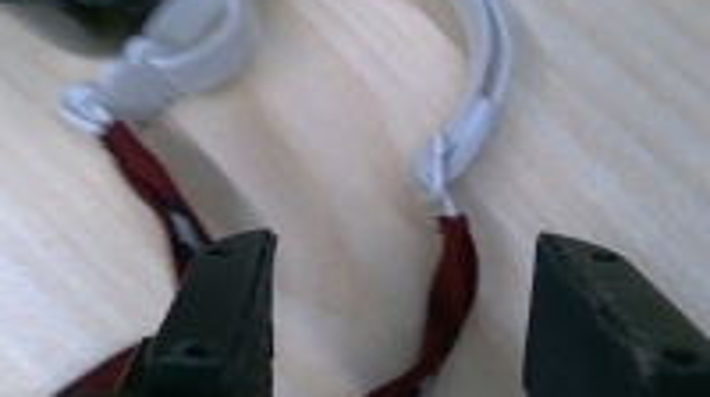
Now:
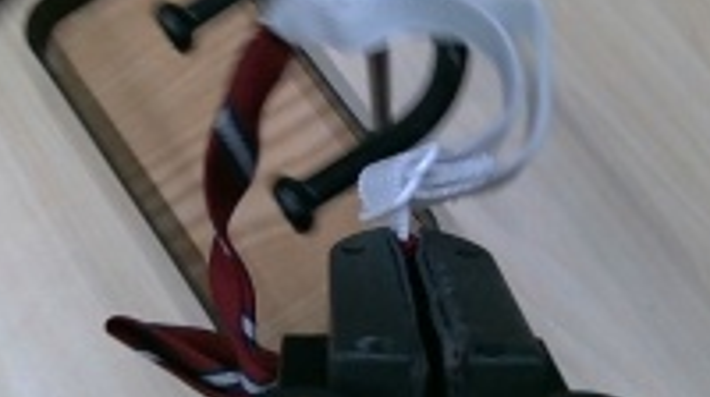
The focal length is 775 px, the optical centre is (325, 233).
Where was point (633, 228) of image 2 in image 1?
out of view
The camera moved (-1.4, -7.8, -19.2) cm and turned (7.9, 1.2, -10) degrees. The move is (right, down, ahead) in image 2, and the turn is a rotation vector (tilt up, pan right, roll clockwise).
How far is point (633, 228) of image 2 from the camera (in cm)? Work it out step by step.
Match in image 1: out of view, so can't triangulate
Estimated depth ≈ 34.5 cm
